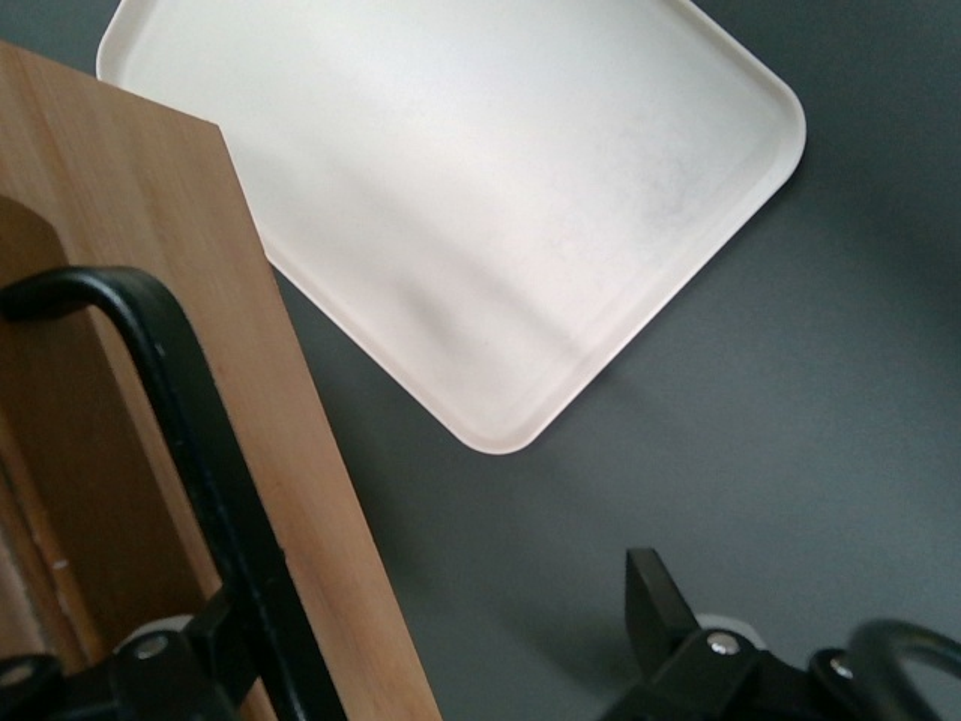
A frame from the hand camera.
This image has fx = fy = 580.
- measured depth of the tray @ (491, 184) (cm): 34
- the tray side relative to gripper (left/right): right
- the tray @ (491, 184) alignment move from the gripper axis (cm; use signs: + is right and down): 1, -13
